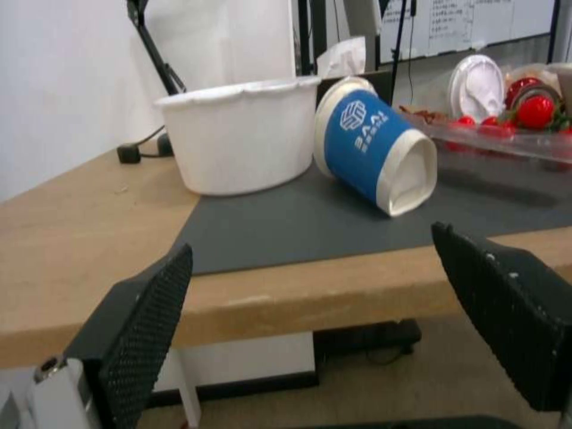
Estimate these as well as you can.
**How far back from the lens is pixel 281,24? A rough figure will do.**
69 centimeters

**Depth reading at pixel 320,210? A rough figure will do.**
28 centimeters

**Pixel 301,411 and pixel 320,210: distance? A rough figure will do.**
86 centimeters

**In this picture, how far from the camera is pixel 301,150? A rough figure will do.**
35 centimeters

**Need depth of pixel 112,243 from the camera. A rough figure will do.**
28 centimeters

**Give the depth of pixel 301,411 relative to the camera. A rough figure will do.**
98 centimeters

**I want to know how far pixel 457,24 is from the camera. A rough figure will do.**
234 centimeters

**Distance of pixel 432,27 from the lens? A rough figure will do.**
234 centimeters

